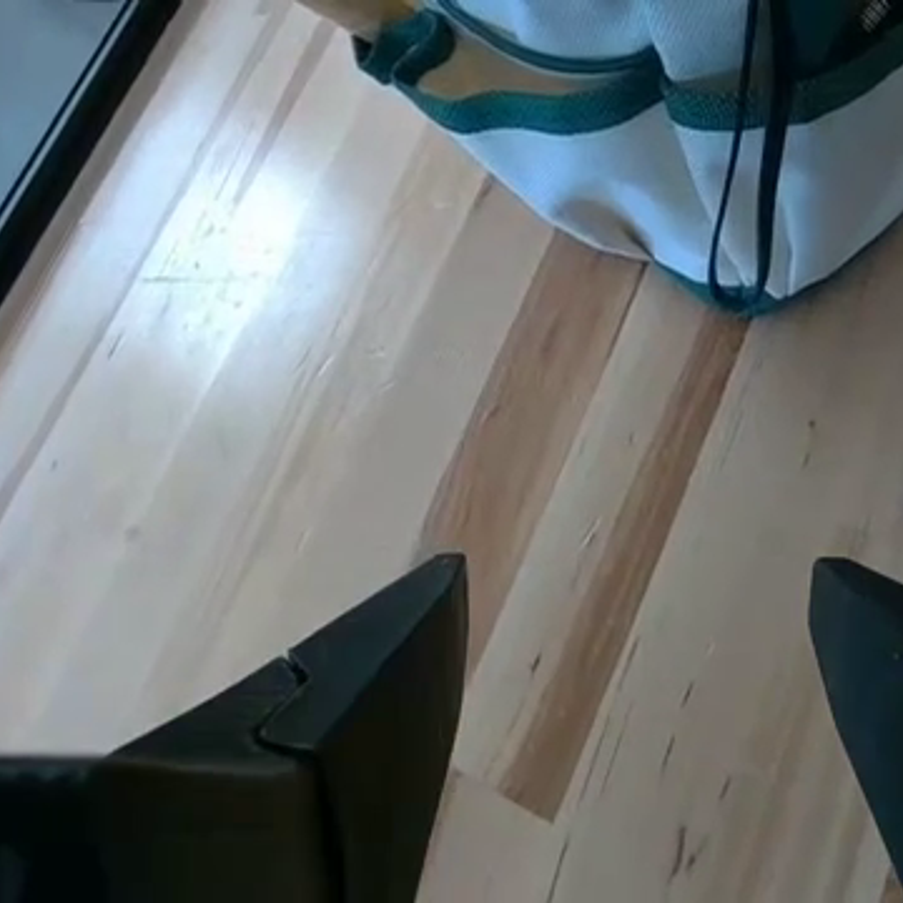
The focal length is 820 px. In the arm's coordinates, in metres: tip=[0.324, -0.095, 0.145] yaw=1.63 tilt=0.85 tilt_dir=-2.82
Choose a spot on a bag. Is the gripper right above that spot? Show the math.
Bag: pixel (681, 126)
Where the gripper would land: (742, 737)
Error right in the picture ~ 0.008 m, after correcting for the viewing angle (in raw pixels, the point is left of the landing spot)
Error up in the picture ~ 0.125 m
Picture right, in the arm's axes = (cos(yaw), sin(yaw)) = (cos(1.63), sin(1.63)) = (-0.059, 0.998)
Picture up, in the arm's axes = (-sin(yaw), cos(yaw)) = (-0.998, -0.059)
Move = error right * picture right + error up * picture up = 0.008 * (-0.059, 0.998) + 0.125 * (-0.998, -0.059) = (-0.125, 0.001) m
Target = tip + move = (0.324, -0.095) + (-0.125, 0.001) = (0.199, -0.094) m
Distance to move = sqrt((-0.125)**2 + 0.001**2) = 0.125 m
Lined up (within 0.02 m)? 0.125 >= 0.02, so no
